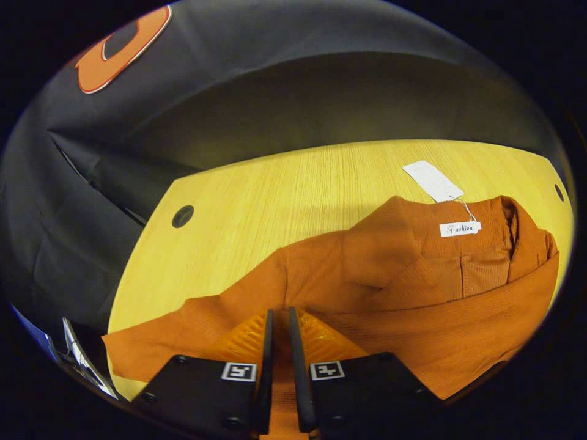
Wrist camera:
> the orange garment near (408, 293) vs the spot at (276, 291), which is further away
The spot at (276, 291)
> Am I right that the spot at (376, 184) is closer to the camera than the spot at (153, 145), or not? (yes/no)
Yes
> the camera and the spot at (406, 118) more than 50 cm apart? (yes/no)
No
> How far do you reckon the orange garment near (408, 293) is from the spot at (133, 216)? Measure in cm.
About 71.6 cm
